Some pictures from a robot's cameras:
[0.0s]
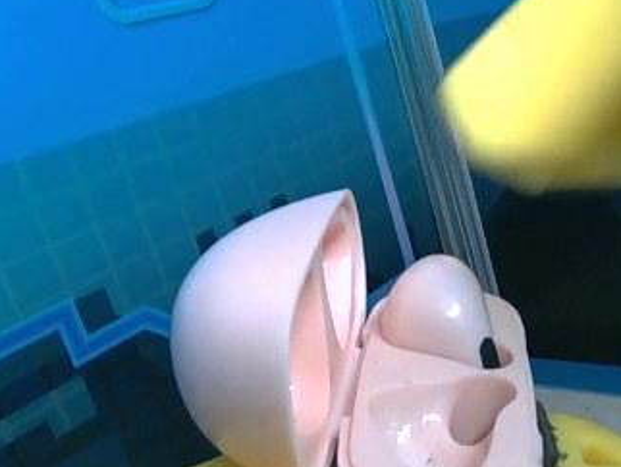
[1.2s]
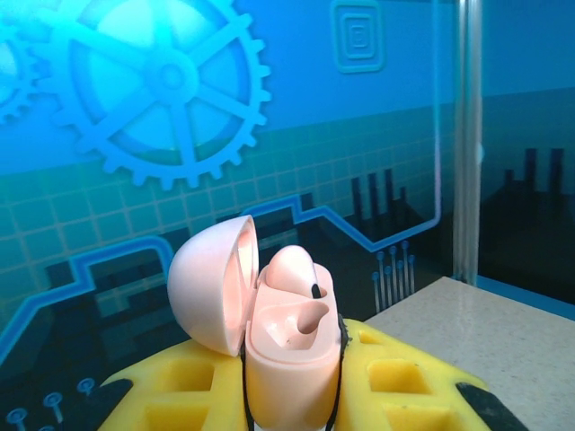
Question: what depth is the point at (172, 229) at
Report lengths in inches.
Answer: 18.8 in

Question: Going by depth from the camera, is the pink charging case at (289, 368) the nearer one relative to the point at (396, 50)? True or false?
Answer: true

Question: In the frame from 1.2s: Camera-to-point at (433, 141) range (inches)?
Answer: 29.0 in

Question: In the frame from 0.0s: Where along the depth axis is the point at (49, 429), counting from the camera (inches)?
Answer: 22.8 in

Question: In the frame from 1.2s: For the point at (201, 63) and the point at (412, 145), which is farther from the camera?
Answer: the point at (412, 145)

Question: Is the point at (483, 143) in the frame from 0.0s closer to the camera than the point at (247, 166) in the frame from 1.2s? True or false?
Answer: true

